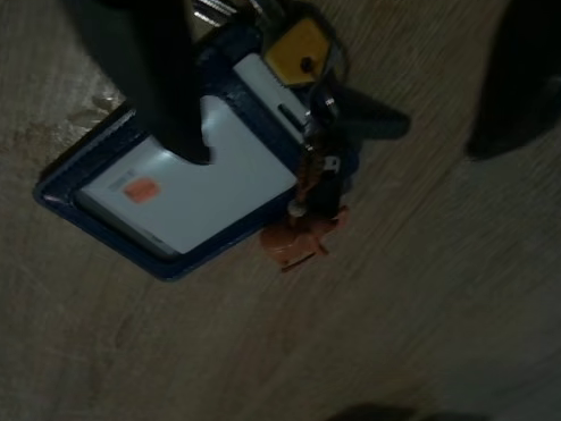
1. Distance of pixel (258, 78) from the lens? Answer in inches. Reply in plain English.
Relative to the camera, pixel (258, 78) sits at a depth of 6.3 inches.
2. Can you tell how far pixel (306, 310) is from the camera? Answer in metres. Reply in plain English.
Looking through the camera, pixel (306, 310) is about 0.256 metres away.
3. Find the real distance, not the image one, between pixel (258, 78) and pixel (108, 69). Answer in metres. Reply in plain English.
Pixel (108, 69) lies at a distance from pixel (258, 78) of about 0.089 metres.
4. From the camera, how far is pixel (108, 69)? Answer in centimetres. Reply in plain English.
The camera sees pixel (108, 69) at a depth of 7.5 centimetres.
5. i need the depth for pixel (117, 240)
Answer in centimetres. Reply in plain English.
The range from the camera to pixel (117, 240) is 20.5 centimetres.
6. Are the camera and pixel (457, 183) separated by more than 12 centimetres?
Yes.
